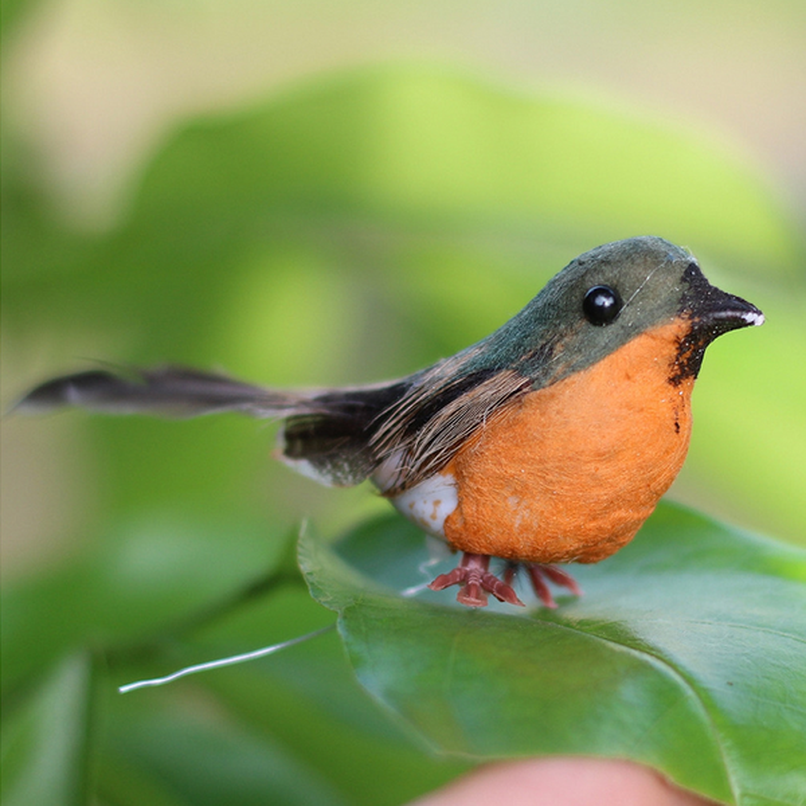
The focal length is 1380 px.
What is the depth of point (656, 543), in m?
0.15
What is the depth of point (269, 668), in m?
0.18
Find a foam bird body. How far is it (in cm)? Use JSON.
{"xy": [497, 419], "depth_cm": 13.0}
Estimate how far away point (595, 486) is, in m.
0.13
